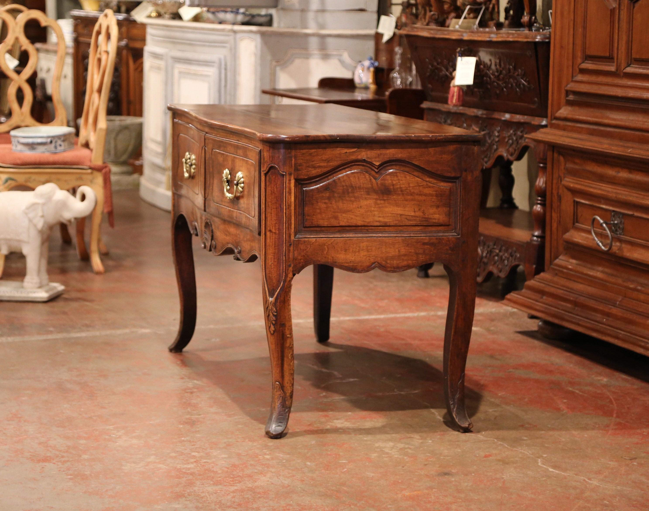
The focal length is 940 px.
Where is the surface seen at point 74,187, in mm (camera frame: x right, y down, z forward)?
(-1311, -356, 4953)

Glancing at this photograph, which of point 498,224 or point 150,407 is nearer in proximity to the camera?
point 150,407

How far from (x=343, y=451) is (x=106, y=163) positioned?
263cm

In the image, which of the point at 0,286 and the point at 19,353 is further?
the point at 0,286

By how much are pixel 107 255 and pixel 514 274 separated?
214 centimetres

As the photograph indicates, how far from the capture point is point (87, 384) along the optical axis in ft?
10.0

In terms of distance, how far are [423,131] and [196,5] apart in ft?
12.3

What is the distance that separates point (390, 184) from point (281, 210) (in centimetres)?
31

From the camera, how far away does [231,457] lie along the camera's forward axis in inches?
98.4

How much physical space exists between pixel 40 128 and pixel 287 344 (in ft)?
9.05

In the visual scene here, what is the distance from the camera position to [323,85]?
5543mm

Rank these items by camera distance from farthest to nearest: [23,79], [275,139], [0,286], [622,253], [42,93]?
[42,93] > [23,79] > [0,286] > [622,253] > [275,139]

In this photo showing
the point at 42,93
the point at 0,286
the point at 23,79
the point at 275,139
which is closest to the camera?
the point at 275,139

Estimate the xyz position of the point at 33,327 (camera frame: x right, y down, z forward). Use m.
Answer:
(-1.14, 0.28, 3.70)

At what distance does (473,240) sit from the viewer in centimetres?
263

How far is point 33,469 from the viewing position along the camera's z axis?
7.87ft

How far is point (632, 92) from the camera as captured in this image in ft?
10.6

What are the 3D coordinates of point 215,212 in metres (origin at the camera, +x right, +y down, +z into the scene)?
(-0.33, -0.13, 2.85)

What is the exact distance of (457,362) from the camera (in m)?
2.72

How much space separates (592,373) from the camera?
130 inches

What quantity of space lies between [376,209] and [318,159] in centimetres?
21

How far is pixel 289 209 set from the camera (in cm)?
248

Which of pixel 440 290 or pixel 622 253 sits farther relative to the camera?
pixel 440 290
